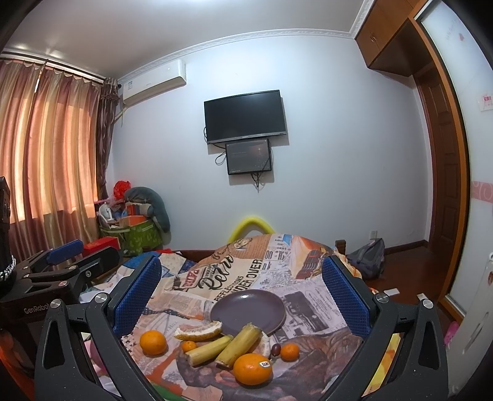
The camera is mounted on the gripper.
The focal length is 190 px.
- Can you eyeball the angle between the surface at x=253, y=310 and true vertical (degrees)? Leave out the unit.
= 80
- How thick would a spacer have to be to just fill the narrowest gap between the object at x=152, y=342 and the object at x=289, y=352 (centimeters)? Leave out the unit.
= 23.7
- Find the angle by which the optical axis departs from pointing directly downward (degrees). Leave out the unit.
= 83
